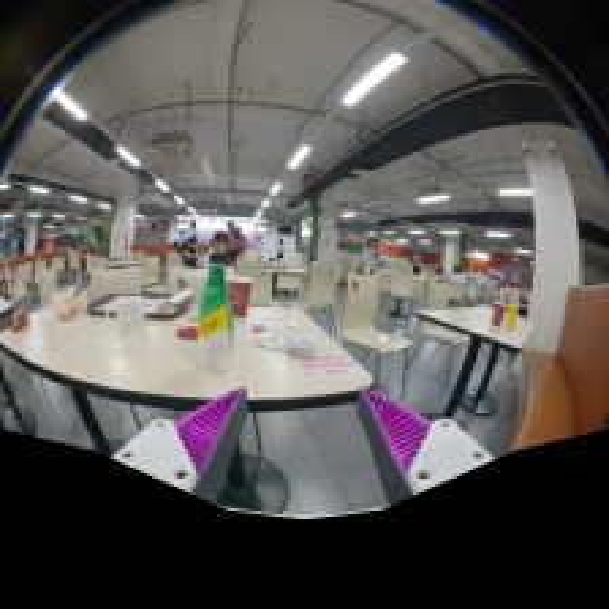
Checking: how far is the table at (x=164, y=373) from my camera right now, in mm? The distance between the lens and the table at (x=164, y=373) is 365 mm.
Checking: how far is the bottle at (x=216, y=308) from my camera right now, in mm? The distance between the lens and the bottle at (x=216, y=308) is 371 mm.
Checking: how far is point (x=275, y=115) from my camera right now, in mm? The distance between the lens and point (x=275, y=115) is 3160 mm.
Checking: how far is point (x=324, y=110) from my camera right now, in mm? The distance between the lens and point (x=324, y=110) is 2950 mm.
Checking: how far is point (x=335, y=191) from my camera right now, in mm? The distance between the lens and point (x=335, y=191) is 6916 mm.
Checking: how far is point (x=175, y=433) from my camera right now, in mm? The distance between the lens and point (x=175, y=433) is 77 mm.
